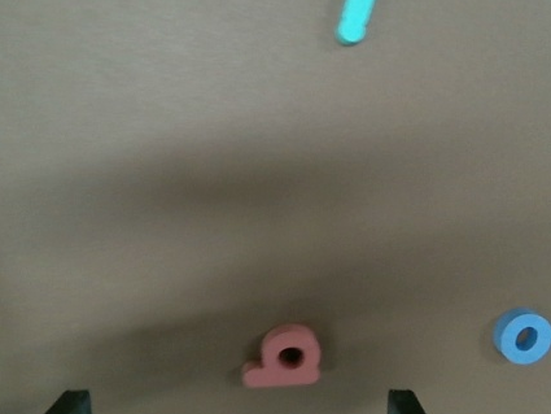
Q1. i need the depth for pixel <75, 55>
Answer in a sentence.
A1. I'd estimate 186mm.

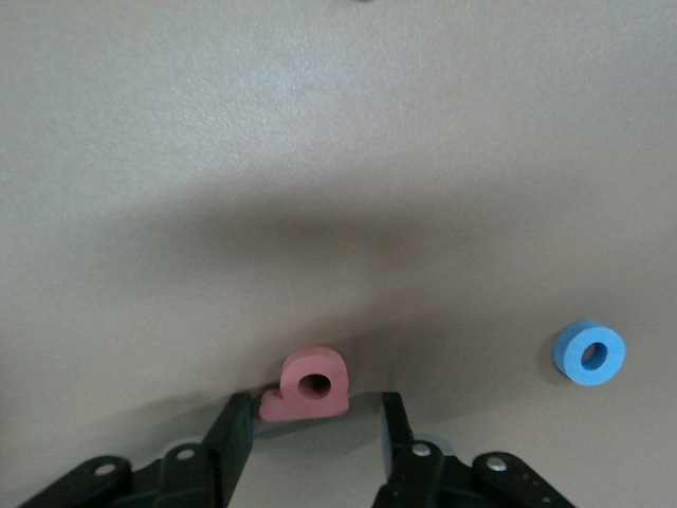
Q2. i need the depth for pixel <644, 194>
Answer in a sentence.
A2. I'd estimate 150mm.

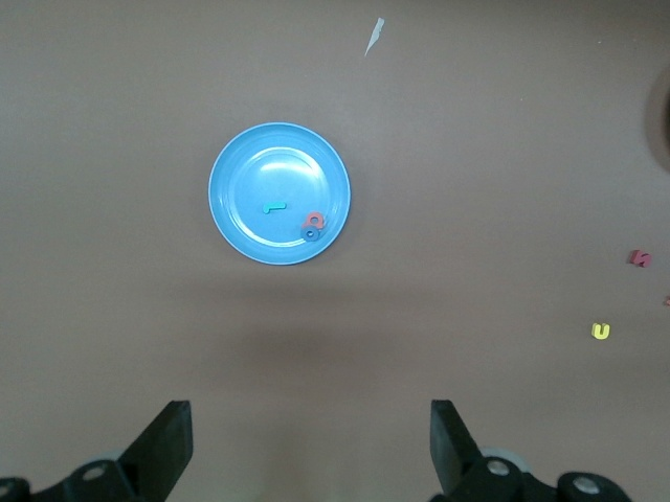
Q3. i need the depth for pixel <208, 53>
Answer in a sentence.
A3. I'd estimate 556mm.

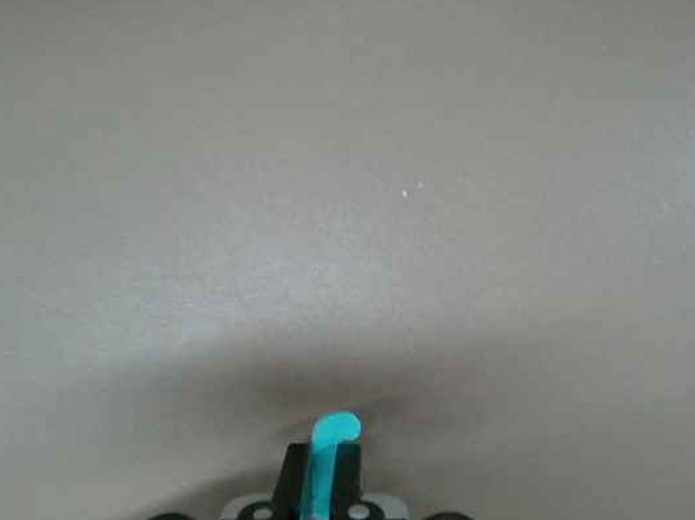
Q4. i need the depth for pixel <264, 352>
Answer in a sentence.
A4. I'd estimate 172mm.

